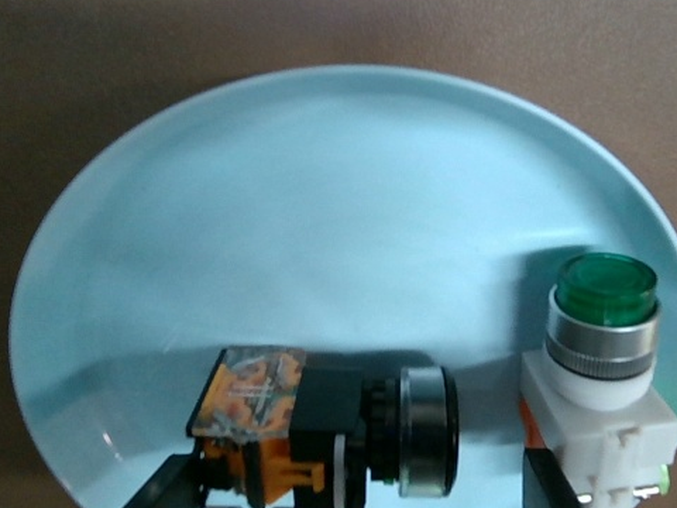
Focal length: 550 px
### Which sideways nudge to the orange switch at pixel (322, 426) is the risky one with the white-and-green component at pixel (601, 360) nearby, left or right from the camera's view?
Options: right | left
right

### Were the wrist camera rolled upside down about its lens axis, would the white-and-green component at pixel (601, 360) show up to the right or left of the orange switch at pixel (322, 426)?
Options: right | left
left

